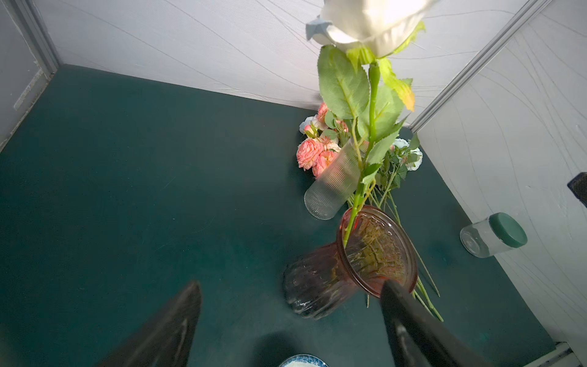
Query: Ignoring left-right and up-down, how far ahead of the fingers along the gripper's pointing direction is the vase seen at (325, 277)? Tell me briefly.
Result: About 12.3 centimeters, forward only.
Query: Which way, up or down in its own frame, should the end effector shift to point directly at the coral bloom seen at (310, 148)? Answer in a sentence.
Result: In the tool frame, the vertical direction toward the coral bloom seen at (310, 148) is down.
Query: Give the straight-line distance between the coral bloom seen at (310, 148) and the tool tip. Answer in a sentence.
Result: The coral bloom seen at (310, 148) is 41.2 centimeters away.
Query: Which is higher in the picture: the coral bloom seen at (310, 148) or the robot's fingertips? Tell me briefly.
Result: The coral bloom seen at (310, 148) is higher in the picture.
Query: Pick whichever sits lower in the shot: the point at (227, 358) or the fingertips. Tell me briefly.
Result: The point at (227, 358) is lower in the shot.
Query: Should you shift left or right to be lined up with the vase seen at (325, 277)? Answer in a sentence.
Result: For the vase seen at (325, 277), it's right.
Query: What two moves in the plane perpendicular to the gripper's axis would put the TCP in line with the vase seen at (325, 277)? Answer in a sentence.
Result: The sideways and vertical offset from the gripper's axis to the vase seen at (325, 277) is 4.5 centimeters right and 14.1 centimeters down.
